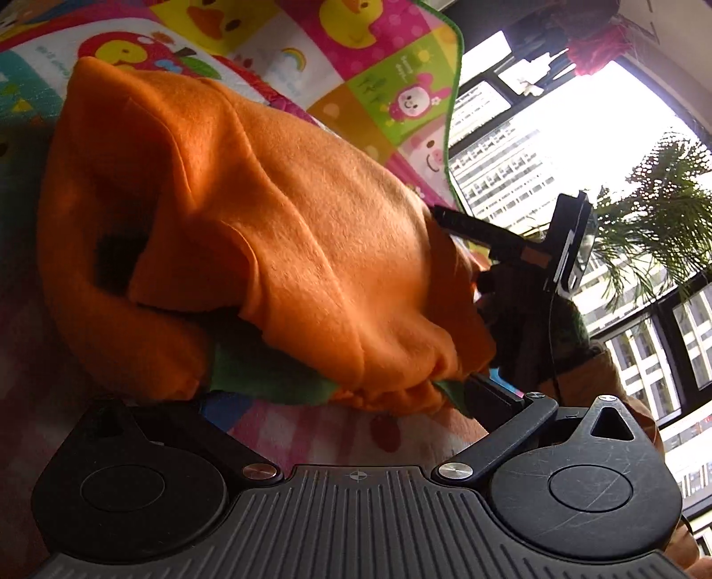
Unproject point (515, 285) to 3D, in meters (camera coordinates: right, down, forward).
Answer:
(0.136, -0.008, 0.264)

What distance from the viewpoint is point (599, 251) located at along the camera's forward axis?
1576 mm

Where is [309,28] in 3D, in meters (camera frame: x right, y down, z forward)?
(-0.081, -0.460, 0.435)

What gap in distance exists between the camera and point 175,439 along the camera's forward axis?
0.073 m

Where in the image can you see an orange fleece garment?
(267, 232)

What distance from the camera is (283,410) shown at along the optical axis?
0.154 meters

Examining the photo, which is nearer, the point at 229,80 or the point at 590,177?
the point at 229,80

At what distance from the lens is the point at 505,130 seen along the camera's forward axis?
8.267 feet

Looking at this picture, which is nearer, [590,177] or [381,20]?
[381,20]

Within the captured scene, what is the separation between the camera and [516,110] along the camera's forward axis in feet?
7.857

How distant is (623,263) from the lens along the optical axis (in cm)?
149.9

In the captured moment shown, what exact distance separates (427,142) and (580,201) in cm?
53.2

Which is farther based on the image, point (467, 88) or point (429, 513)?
point (467, 88)

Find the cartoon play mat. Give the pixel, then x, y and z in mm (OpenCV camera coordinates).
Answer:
(356, 58), at (0, -422, 487)

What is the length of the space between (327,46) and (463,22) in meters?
0.768

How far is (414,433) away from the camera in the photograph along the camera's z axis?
22.7 cm

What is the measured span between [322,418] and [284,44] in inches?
22.78

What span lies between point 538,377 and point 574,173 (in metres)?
2.510

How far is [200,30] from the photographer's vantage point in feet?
1.341
